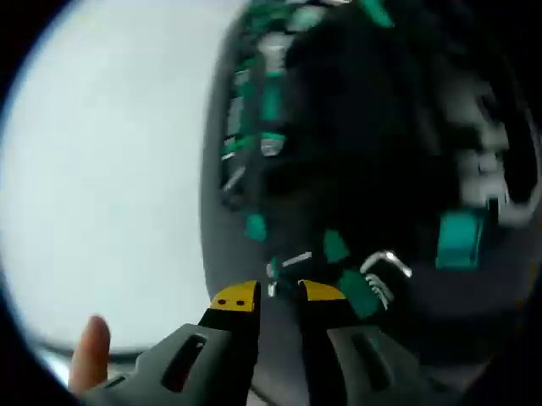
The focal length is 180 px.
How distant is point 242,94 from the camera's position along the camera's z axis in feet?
0.674

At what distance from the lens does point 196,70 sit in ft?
1.601

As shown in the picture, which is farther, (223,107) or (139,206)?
(139,206)

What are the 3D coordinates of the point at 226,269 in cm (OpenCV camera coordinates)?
(-10.3, 14.2, 35.4)

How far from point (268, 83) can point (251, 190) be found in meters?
0.124

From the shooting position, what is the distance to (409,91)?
0.065 m

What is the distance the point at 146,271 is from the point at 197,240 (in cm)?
20.1

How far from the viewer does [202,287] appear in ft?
1.679

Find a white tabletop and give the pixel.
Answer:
[110, 169]

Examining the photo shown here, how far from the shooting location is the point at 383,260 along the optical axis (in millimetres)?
89

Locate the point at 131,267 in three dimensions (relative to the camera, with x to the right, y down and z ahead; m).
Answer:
(-0.414, 0.188, 0.370)

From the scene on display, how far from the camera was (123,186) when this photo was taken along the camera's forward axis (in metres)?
0.373

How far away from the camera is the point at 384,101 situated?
0.079 m

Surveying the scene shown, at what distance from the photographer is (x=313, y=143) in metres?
0.126

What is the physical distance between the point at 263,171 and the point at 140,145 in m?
0.468

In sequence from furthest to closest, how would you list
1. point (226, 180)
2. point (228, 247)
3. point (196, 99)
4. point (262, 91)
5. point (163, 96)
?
point (196, 99), point (163, 96), point (228, 247), point (226, 180), point (262, 91)

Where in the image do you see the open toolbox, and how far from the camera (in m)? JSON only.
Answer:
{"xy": [356, 152], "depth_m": 0.100}

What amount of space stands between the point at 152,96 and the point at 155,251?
49.4cm

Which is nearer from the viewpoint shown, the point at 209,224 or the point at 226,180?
the point at 226,180
